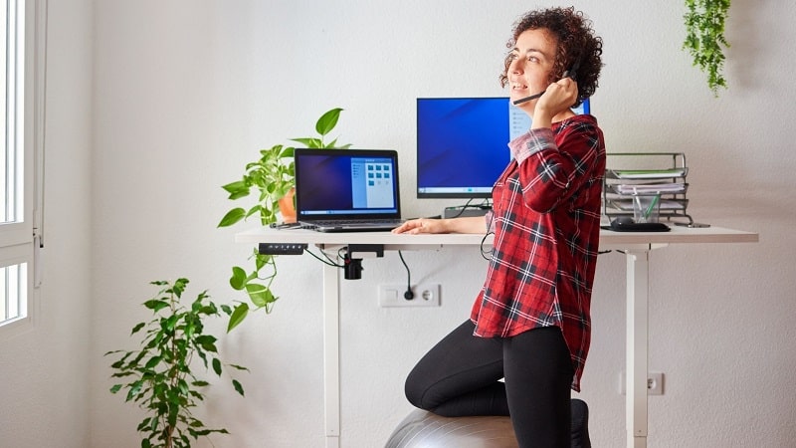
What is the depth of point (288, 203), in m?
2.369
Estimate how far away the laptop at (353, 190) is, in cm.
236.1
